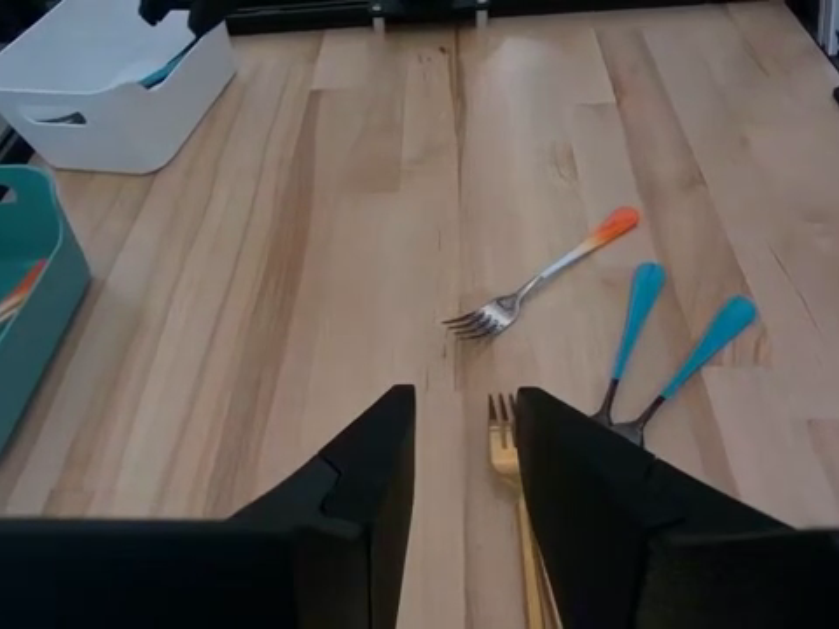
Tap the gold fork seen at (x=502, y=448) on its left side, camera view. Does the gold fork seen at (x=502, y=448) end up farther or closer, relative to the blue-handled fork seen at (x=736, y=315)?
Closer

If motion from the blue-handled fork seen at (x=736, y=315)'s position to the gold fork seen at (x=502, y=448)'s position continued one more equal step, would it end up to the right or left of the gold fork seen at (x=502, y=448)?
Left

